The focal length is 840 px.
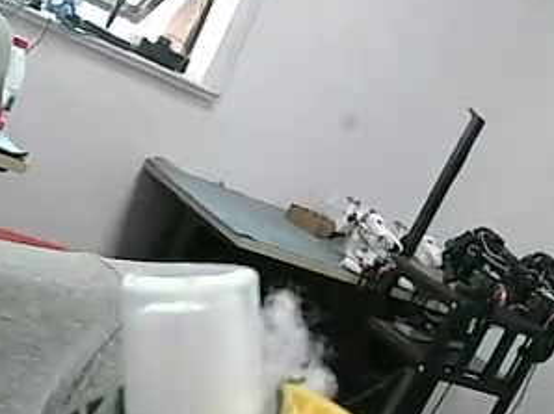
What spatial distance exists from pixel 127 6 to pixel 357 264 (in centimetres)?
92.9

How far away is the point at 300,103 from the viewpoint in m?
2.54

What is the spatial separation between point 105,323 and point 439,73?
94.15 inches

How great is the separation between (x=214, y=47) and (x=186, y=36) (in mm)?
85

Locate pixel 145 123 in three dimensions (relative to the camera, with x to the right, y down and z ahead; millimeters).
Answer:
(-371, -237, 2357)

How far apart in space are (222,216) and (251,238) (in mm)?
130

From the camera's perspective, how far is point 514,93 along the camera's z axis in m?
2.86

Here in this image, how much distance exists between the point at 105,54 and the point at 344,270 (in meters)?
0.89

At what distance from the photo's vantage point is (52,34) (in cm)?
217.0

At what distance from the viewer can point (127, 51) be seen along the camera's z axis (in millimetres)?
2271

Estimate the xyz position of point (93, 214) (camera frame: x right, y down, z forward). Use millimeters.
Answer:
(-523, 21, 2365)

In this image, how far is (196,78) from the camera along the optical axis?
2372 mm

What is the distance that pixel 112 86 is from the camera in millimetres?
2289

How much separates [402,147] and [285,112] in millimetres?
440

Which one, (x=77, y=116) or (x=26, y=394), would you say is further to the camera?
(x=77, y=116)

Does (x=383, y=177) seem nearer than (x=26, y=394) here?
No

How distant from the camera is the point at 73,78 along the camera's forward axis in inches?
88.07

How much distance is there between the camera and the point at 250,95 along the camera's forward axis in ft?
8.10

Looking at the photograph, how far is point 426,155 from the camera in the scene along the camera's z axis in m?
2.78

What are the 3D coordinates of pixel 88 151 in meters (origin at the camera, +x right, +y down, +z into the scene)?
(-0.525, -0.156, 2.306)
